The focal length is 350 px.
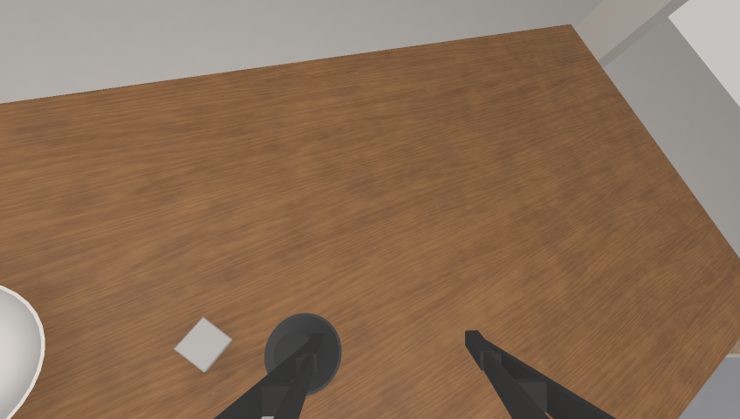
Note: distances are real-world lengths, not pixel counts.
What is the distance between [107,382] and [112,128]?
1.028 feet

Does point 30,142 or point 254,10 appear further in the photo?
point 254,10

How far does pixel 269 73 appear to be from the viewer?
0.582 metres

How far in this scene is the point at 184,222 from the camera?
454mm

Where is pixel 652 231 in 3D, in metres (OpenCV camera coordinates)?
(0.610, 0.048, 0.758)

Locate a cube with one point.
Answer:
[203, 344]

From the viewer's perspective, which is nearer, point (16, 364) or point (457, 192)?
point (16, 364)

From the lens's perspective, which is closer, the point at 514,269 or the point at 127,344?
the point at 127,344

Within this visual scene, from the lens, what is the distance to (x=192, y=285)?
430 millimetres

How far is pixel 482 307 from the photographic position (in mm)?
552

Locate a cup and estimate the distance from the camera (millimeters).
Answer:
(297,337), 444 millimeters

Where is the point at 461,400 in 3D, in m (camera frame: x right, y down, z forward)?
(0.127, 0.265, 0.487)

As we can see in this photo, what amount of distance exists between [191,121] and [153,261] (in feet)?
0.678

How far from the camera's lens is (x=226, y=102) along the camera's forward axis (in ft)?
1.761

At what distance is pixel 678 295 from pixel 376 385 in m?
0.669

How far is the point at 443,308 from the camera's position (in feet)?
1.737

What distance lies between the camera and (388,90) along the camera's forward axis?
657 mm

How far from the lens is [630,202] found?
2.525 feet

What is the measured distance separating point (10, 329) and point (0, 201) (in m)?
0.148
